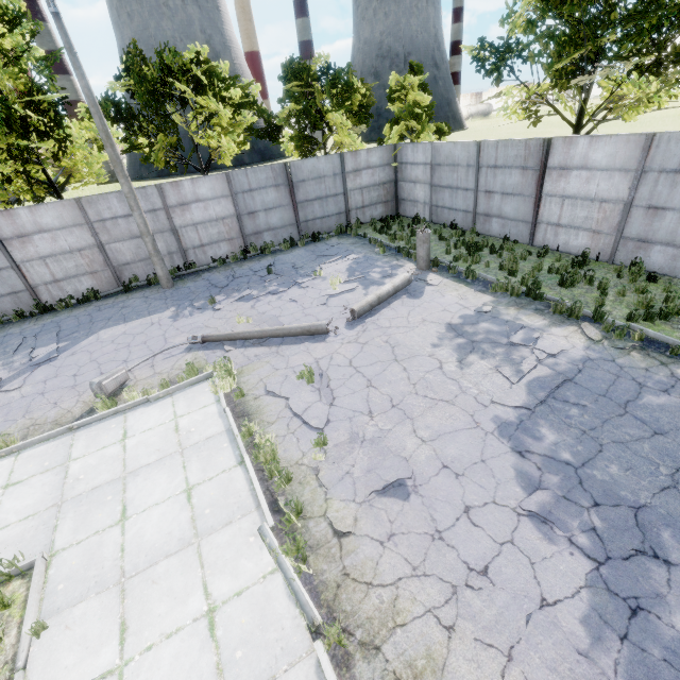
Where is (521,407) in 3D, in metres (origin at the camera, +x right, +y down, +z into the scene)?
(3.43, 1.28, 6.45)

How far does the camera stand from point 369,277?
12.7 meters

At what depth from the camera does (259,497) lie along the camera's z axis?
5320 mm

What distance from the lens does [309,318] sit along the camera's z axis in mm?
10508

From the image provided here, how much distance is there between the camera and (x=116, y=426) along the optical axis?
732 cm

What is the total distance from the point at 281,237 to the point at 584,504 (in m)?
16.1

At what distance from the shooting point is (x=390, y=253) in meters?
14.5

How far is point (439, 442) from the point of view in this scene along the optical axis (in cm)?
599

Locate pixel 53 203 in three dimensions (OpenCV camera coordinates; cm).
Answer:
(-1069, -509, 1269)

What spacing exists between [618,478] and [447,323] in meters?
5.08

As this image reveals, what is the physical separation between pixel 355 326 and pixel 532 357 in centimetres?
449

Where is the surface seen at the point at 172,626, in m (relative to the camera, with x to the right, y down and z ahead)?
(-2.04, 3.49, 4.14)

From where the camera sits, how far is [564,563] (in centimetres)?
422

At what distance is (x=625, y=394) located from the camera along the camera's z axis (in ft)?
21.1

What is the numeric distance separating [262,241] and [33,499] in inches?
537

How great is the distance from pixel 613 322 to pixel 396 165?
14404 millimetres

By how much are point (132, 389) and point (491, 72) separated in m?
16.9

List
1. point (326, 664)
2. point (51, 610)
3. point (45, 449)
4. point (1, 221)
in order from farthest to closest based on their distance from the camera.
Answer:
point (1, 221) > point (45, 449) > point (51, 610) > point (326, 664)

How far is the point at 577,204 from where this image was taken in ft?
37.9

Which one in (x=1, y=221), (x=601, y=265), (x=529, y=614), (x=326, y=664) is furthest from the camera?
(x=1, y=221)

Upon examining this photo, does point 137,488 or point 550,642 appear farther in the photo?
point 137,488

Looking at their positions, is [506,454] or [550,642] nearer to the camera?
[550,642]

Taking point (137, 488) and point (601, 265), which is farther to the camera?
point (601, 265)
